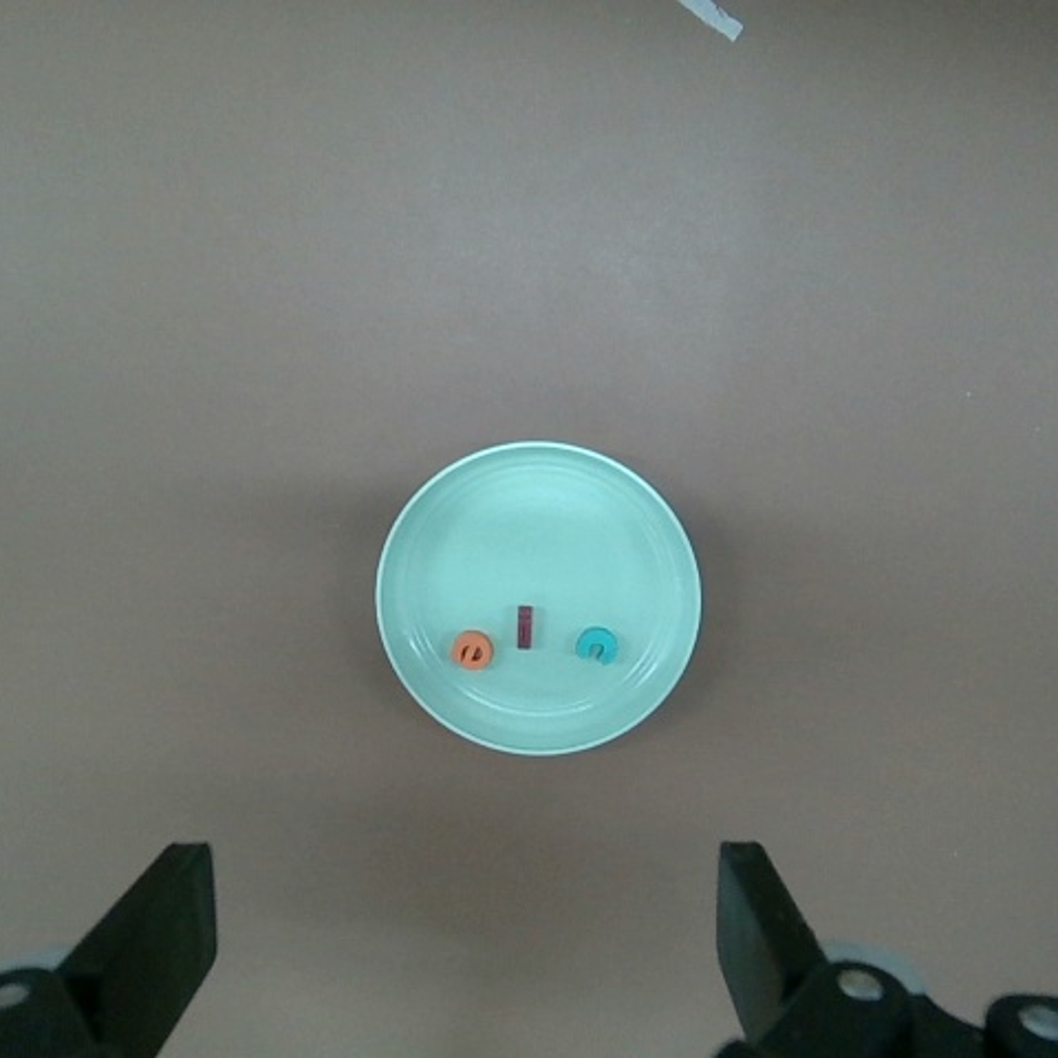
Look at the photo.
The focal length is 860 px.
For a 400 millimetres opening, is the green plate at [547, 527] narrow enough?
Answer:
yes
